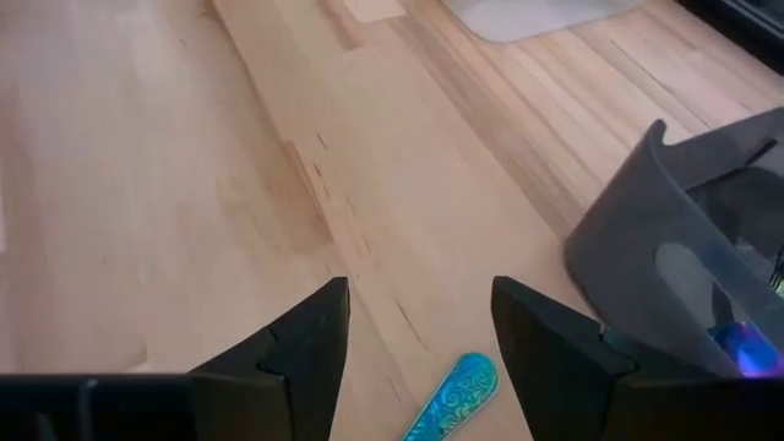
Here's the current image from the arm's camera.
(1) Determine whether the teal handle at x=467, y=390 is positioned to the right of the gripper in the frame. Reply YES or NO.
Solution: YES
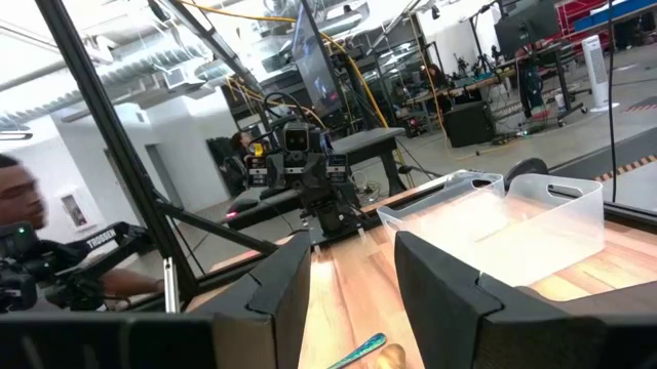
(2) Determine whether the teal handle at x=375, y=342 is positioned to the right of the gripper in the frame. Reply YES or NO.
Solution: YES
